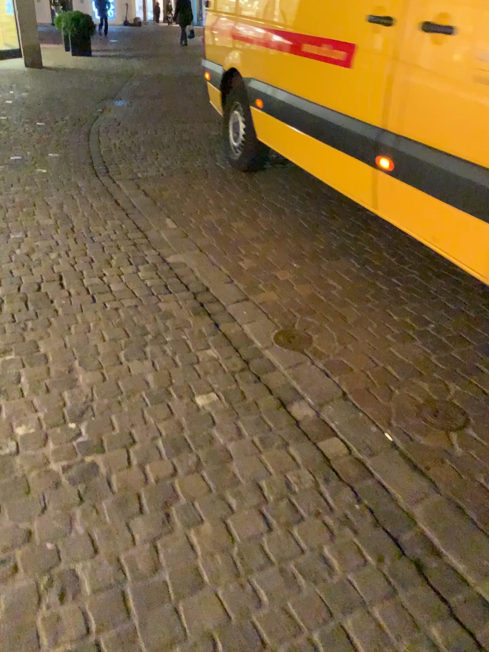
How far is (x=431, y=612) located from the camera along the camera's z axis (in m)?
1.41

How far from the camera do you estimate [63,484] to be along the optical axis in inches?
67.0

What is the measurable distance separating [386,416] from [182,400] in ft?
2.51

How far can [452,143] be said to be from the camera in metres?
2.33

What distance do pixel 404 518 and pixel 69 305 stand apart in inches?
71.0

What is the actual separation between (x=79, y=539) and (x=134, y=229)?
2474 mm

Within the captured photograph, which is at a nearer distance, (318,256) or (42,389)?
(42,389)

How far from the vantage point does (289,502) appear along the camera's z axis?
5.57ft

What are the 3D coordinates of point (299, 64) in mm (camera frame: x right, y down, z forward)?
(350, -1650, 3512)

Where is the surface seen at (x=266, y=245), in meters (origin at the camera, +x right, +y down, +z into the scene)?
(0.13, -0.51, 3.52)

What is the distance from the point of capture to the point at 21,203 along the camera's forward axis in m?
4.03

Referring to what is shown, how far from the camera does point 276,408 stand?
2.11m

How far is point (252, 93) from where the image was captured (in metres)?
4.40

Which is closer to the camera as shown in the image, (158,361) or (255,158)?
(158,361)

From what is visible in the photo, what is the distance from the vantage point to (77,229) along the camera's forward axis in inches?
143

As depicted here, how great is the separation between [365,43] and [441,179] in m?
0.93

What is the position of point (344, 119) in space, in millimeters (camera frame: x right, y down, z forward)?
(560, -1156, 3123)

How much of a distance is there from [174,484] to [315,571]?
0.50 meters

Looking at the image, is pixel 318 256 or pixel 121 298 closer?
pixel 121 298

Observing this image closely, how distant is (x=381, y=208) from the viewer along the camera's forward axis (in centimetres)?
298

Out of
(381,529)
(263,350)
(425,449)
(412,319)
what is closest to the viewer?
(381,529)

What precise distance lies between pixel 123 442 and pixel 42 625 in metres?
0.65

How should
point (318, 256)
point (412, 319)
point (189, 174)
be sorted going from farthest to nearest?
point (189, 174) > point (318, 256) > point (412, 319)
